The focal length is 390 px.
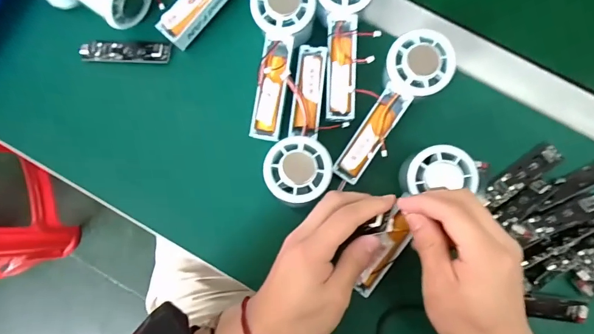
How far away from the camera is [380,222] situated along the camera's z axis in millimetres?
308

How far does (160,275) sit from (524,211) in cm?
49.0

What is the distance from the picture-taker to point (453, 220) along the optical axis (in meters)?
0.27

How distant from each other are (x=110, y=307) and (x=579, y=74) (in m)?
1.66

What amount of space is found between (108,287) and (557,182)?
4.963 ft

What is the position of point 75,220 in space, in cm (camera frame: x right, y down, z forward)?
(-65.0, 15.6, 113.0)

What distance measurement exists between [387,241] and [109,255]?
108.5 cm

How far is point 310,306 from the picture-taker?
0.29 m

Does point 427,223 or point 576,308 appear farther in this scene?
point 576,308

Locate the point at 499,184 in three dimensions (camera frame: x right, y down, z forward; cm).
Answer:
(20.0, 1.8, 38.0)

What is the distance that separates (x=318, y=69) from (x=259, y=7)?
78mm

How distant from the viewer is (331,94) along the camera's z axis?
14.43 inches

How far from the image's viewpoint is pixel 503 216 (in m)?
0.37

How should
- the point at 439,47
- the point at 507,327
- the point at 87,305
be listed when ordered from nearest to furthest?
the point at 507,327, the point at 439,47, the point at 87,305

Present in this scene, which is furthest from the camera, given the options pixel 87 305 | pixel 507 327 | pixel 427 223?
pixel 87 305

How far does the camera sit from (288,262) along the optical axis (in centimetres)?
30.0

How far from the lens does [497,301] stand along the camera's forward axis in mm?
253

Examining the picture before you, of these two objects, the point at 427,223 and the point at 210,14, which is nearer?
the point at 427,223

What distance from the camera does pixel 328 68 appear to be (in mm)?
367

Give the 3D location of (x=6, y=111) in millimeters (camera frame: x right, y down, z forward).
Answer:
(-314, -60, 417)

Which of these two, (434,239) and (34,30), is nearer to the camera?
(434,239)

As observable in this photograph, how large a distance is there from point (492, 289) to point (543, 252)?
144 millimetres

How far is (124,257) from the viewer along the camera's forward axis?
1.22 m
